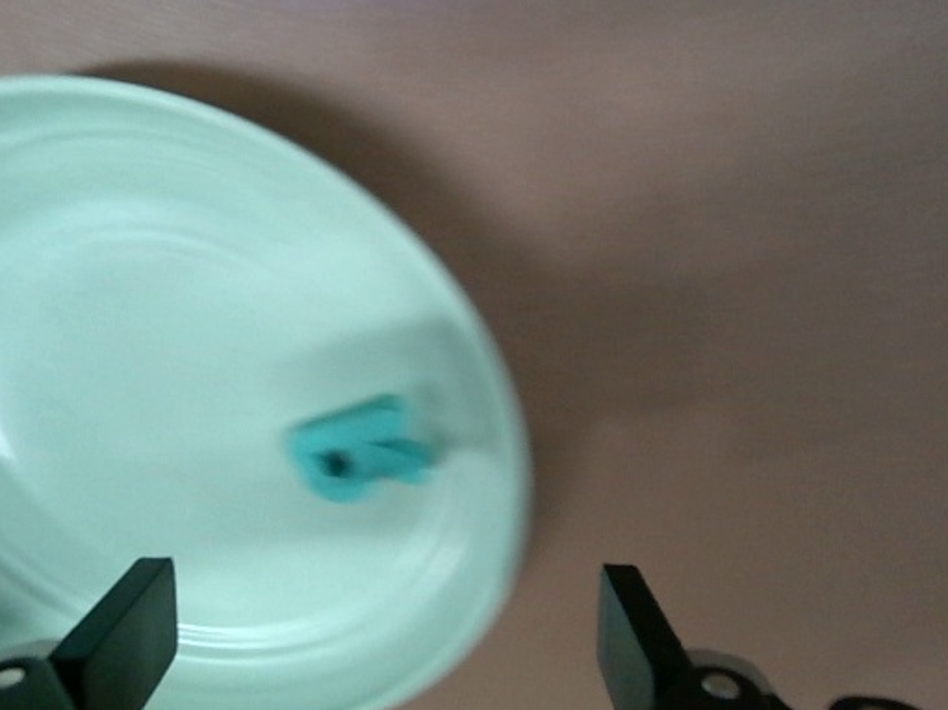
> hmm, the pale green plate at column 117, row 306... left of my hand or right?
Going by the photo, left.
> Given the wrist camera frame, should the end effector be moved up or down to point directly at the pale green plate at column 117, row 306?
Up.
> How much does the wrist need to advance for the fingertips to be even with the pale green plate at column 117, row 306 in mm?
About 32 millimetres, forward only.
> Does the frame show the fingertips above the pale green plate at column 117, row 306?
No.
